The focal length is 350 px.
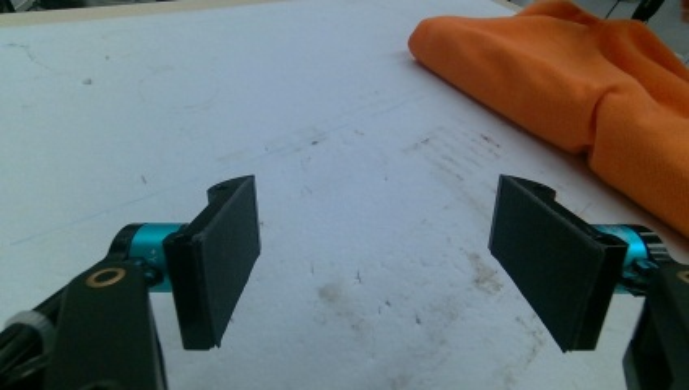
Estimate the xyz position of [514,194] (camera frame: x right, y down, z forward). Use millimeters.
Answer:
(47, 0, 97)

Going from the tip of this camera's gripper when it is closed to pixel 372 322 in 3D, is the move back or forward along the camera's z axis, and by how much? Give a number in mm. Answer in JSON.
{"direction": "forward", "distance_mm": 30}

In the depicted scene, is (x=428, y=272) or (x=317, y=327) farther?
(x=428, y=272)

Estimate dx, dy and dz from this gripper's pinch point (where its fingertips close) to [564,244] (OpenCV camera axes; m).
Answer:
(0.040, 0.004, -0.035)

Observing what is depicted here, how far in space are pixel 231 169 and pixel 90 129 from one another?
0.083 metres

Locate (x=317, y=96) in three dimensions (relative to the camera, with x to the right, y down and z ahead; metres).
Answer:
(-0.019, -0.071, 0.254)

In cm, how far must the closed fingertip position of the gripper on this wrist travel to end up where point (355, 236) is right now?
6.1

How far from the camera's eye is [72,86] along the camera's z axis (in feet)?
0.711

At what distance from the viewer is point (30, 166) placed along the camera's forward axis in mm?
170

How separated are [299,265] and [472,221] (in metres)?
0.098

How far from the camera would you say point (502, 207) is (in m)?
0.106

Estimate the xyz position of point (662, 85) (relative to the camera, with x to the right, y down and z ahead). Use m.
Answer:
(0.235, -0.081, 0.260)

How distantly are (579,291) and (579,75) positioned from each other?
22.3 centimetres

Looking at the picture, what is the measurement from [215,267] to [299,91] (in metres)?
0.199

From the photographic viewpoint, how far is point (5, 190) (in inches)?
6.22

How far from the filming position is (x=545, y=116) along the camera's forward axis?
0.794 feet

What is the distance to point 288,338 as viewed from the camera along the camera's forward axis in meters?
0.134

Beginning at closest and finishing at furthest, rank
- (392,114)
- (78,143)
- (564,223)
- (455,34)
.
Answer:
(564,223)
(78,143)
(392,114)
(455,34)

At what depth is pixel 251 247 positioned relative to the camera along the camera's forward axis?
10.3 centimetres

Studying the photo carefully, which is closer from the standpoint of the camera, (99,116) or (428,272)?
(428,272)

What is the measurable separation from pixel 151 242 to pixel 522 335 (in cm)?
14.9

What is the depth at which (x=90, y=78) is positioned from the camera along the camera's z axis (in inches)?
8.85

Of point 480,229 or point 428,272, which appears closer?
point 428,272

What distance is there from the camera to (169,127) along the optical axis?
20.5 cm

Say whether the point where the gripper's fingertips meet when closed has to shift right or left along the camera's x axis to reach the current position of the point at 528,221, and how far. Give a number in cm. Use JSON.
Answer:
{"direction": "right", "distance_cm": 3.8}

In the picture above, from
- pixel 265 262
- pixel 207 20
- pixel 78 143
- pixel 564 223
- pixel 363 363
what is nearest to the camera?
pixel 564 223

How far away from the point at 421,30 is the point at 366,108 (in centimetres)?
9.7
